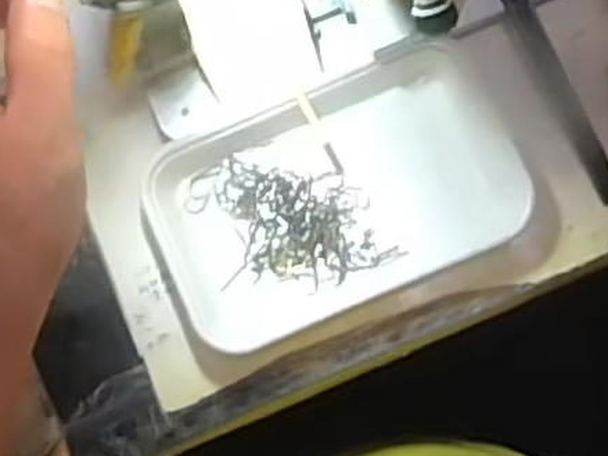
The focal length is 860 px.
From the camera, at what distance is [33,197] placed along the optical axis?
0.291 m

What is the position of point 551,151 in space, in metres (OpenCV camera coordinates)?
(0.124, -0.038, 0.434)

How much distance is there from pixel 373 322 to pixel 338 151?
87 mm

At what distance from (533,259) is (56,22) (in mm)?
255

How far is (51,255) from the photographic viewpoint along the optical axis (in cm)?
31.0

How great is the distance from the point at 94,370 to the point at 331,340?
119 mm

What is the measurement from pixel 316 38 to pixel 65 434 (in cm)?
23.3

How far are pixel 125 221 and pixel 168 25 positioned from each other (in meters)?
0.099

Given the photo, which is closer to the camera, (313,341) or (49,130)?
(49,130)

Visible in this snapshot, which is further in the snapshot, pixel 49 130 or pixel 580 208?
pixel 580 208

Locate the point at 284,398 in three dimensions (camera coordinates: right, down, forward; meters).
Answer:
(-0.010, 0.085, 0.430)

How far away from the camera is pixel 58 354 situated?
432 mm

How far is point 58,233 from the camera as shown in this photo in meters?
0.309

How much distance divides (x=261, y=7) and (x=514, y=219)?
0.157 m

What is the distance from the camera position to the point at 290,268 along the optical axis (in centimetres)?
42.7

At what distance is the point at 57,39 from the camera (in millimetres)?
299

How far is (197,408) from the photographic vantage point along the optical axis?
424mm

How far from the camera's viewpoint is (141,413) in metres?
0.426

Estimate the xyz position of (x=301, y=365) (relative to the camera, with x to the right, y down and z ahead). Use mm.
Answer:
(-1, 68, 428)

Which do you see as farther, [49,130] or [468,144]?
[468,144]

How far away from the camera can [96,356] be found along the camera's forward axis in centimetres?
43.0
